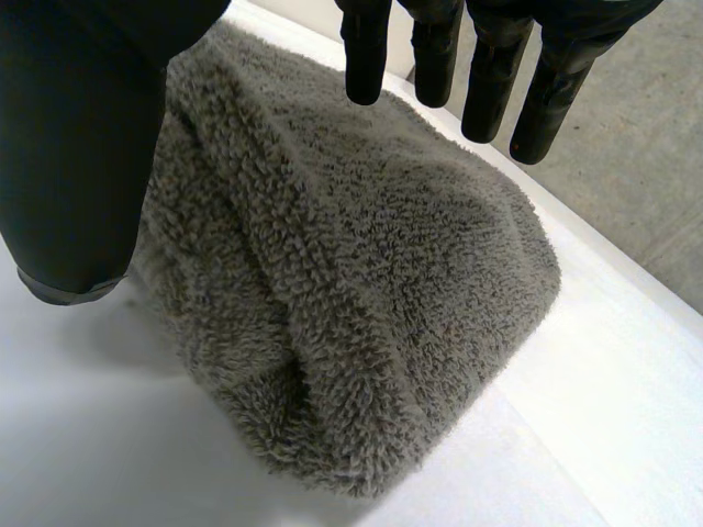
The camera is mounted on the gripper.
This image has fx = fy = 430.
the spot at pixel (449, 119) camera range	76.6 centimetres
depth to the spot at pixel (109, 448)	10.6 centimetres
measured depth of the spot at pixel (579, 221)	63.3 centimetres
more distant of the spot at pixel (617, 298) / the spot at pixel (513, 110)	the spot at pixel (513, 110)
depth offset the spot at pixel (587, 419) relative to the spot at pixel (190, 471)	9.2 centimetres
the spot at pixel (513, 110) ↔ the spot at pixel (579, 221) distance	23.6 centimetres
